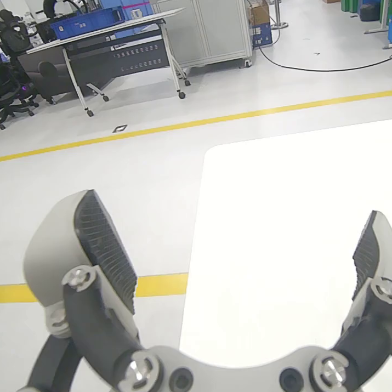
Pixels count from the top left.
Prompt: Work out how far the spot at [204, 9] is from the camera's viewpoint. Round it.
Response: 3.0 m

Prompt: Which one's nearer, the spot at [43, 24] or the spot at [214, 318]?
Response: the spot at [214, 318]

Prompt: Does the spot at [140, 264] fall at a range of less than 2 m from the camera? Return a boolean.
Response: true

Prompt: How far is the spot at [228, 191] from me, looking through this camera? Round it.
Response: 0.4 m

